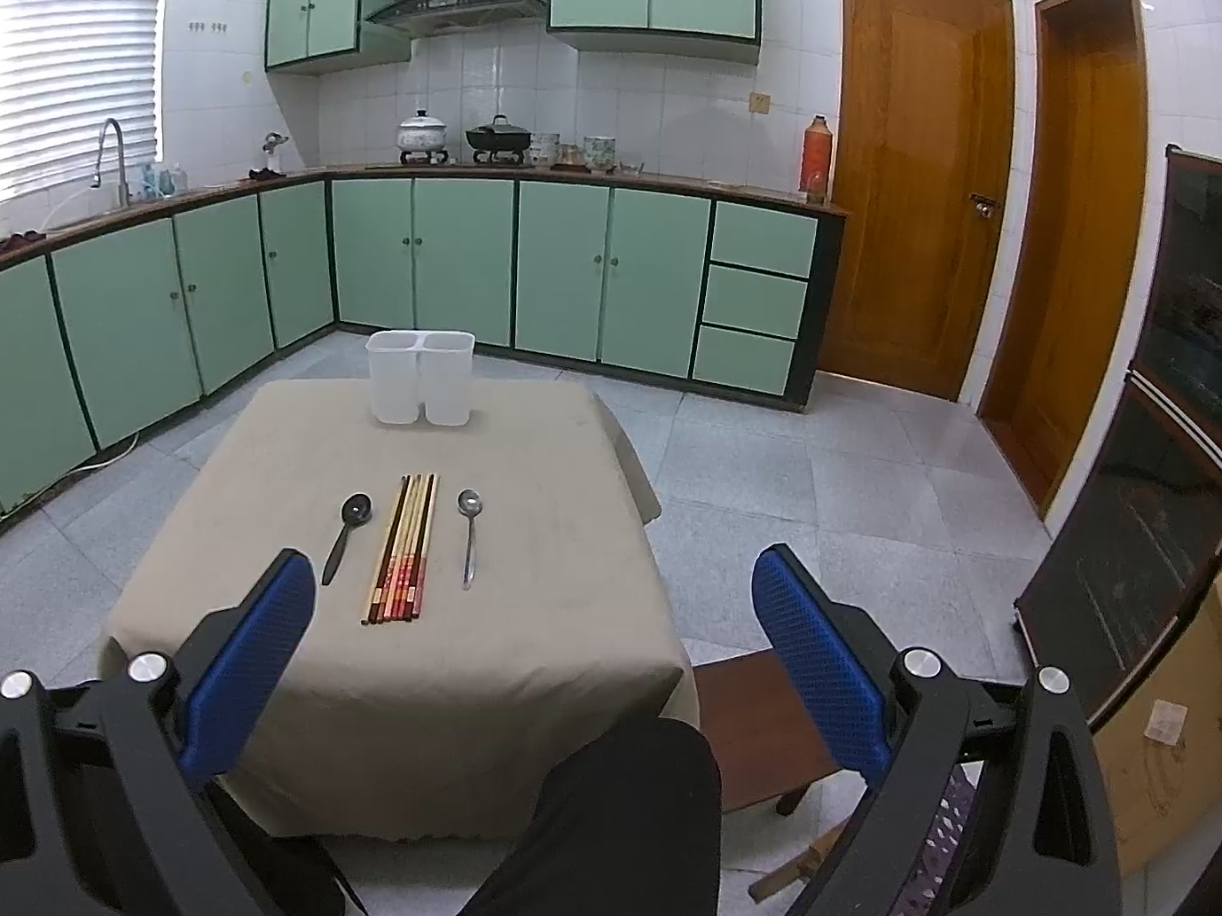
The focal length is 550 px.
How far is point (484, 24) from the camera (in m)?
2.14
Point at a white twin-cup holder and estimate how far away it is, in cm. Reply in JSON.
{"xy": [417, 369], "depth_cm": 76.2}
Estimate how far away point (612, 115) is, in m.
2.22
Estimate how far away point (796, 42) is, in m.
1.78
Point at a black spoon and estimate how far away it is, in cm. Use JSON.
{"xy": [357, 509], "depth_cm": 59.6}
